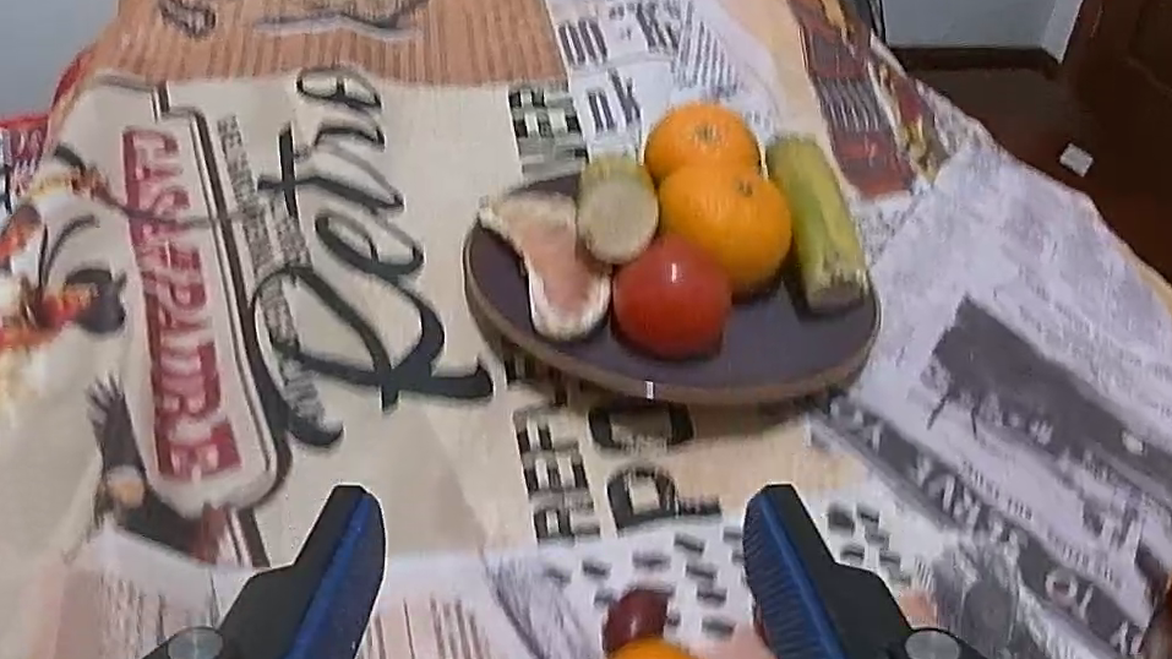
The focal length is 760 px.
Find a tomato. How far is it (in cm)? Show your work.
Pixel: (671, 297)
Edge pixels: (661, 359), (681, 239)
Size in the image = √((681 - 661)² + (359 - 239)²) = 122 px
Real size ≈ 4.9 cm
Depth = focal length · real size / size in the image = 760 · 4.9 / 122 = 30.5 cm
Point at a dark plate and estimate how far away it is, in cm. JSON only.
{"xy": [761, 353], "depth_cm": 31.4}
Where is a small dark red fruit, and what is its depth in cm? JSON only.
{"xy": [638, 615], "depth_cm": 22.4}
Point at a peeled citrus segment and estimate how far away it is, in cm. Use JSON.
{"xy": [552, 266], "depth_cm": 31.7}
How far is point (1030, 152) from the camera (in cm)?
160.5
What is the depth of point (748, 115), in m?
0.459
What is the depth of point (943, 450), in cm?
28.9
